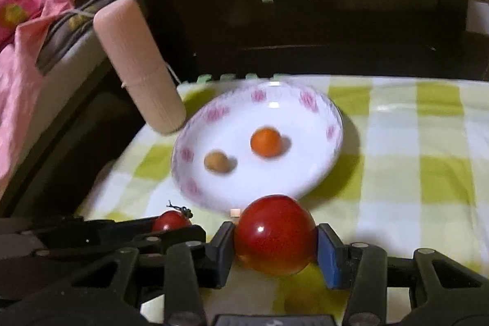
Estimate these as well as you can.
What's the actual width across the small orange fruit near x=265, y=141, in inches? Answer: It measures about 1.3 in.
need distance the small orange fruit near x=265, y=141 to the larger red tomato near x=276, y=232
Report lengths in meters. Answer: About 0.191 m.
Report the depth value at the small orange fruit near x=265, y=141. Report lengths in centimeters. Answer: About 31.2 cm.
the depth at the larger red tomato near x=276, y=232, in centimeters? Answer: The depth is 12.8 cm.
